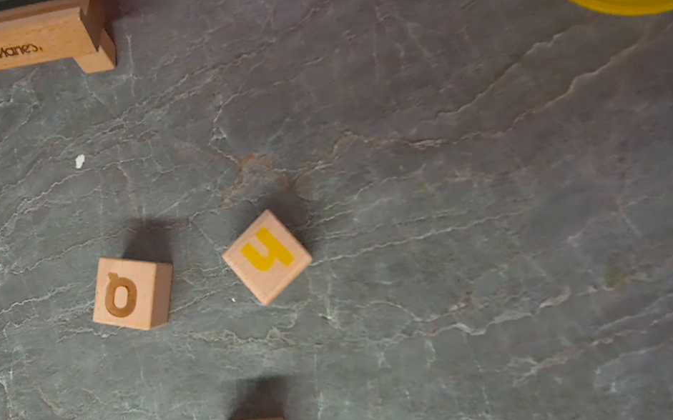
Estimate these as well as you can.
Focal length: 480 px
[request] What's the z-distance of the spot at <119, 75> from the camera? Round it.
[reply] 0.25 m.
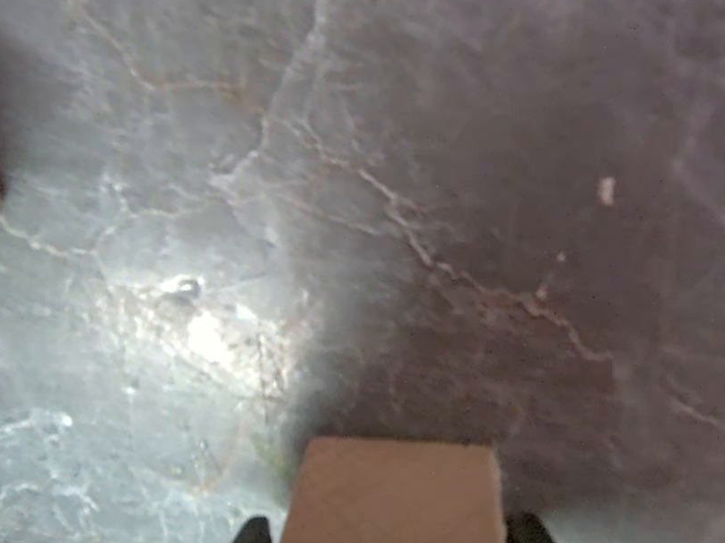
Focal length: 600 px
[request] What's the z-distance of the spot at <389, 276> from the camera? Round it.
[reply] 0.09 m.
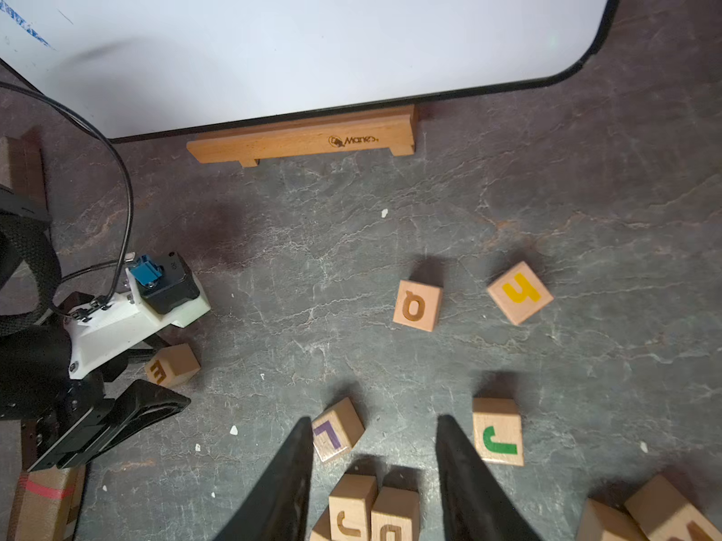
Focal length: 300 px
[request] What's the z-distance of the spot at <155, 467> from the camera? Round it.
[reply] 0.33 m.
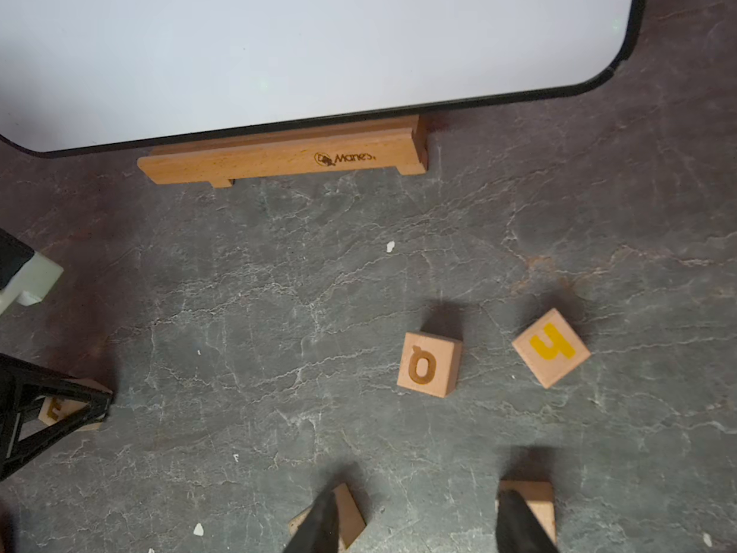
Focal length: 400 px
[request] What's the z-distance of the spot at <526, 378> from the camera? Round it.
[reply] 0.23 m.
